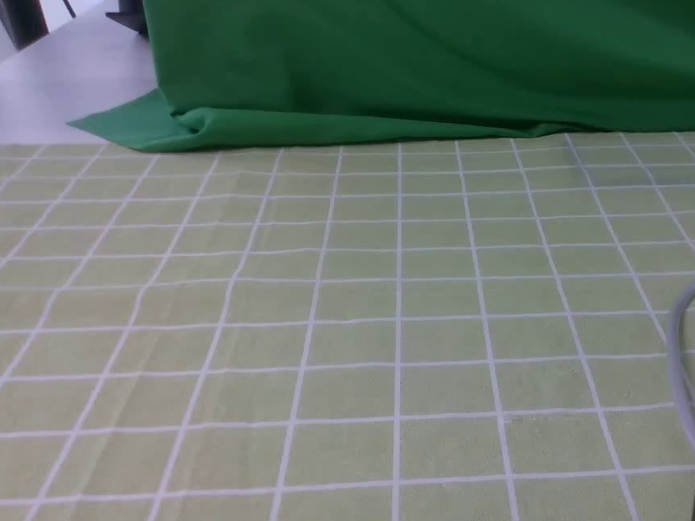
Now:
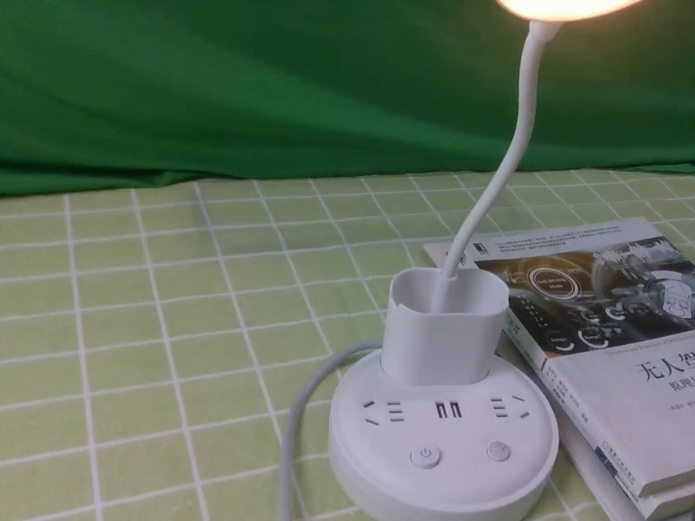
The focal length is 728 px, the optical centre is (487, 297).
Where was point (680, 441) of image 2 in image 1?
out of view
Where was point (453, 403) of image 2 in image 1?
out of view
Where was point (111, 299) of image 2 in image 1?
[496, 213]
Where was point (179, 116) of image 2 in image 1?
[559, 66]
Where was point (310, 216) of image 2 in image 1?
[677, 160]
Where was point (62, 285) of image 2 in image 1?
[455, 201]
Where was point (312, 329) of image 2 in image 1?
[687, 249]
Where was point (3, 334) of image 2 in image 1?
[410, 230]
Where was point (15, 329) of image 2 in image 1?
[419, 228]
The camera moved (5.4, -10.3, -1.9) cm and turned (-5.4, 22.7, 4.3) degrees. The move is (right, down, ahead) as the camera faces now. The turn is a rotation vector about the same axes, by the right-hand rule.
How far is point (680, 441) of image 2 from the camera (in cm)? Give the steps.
Same point in image 1: out of view, so can't triangulate
Estimated depth ≈ 42.6 cm
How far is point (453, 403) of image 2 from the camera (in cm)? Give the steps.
Same point in image 1: out of view, so can't triangulate
Estimated depth ≈ 43.1 cm
